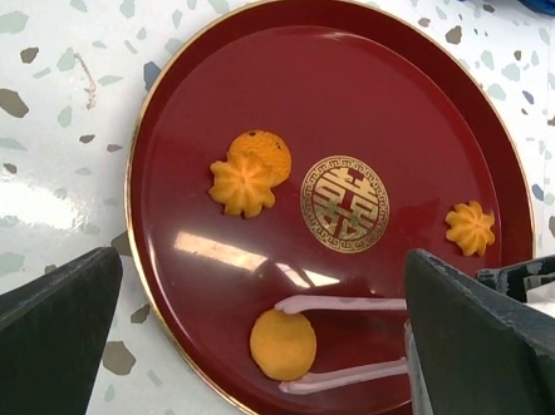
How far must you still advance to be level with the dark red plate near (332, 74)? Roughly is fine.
9 inches

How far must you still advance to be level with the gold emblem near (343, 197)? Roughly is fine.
6 inches

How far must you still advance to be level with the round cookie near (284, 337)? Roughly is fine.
2 inches

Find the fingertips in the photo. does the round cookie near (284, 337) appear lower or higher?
lower

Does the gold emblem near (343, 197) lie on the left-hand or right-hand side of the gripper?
right

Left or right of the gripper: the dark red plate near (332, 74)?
right

